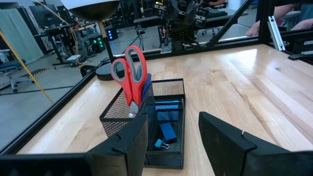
Pointing the TCP at the small blue block at [167, 132] means moving it in the image down.
The axial distance from the jaws to the small blue block at [167, 132] is 16.1 cm.
